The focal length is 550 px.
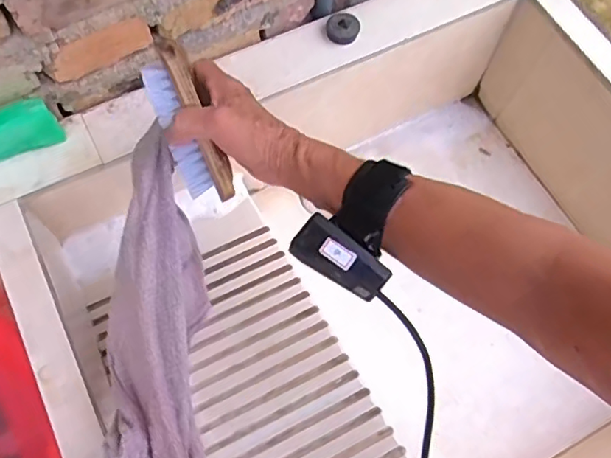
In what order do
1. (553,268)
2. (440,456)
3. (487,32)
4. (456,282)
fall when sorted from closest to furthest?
(553,268)
(456,282)
(440,456)
(487,32)

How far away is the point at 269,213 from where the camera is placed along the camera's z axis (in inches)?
25.67

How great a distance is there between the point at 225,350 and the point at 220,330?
0.023 metres

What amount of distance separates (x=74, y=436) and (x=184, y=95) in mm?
288

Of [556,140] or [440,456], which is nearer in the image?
[440,456]

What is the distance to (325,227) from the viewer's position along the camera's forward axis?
15.30 inches

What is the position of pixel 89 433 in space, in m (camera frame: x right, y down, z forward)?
(-0.177, 0.167, 0.439)

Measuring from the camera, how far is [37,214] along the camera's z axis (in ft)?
1.831

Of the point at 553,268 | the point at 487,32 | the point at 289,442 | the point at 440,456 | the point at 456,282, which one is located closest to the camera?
the point at 553,268

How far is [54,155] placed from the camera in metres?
0.545

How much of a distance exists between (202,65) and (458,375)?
44.5 cm

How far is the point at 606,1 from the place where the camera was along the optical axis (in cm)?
242.6

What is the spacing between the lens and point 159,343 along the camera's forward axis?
1.231 feet

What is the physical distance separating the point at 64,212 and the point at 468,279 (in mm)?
418

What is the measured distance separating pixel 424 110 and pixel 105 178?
0.465 metres

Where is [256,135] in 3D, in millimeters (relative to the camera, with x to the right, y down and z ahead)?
(-36, -68, 403)

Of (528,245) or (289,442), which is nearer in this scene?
(528,245)

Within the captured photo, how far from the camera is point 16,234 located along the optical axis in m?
0.504

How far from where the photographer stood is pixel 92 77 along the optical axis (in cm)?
54.5

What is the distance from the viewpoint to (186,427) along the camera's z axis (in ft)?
1.150

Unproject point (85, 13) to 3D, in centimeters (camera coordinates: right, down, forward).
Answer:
(-19.4, -19.0, 48.2)

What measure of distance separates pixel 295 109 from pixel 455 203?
31.9 cm

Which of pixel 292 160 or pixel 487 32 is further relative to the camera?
pixel 487 32
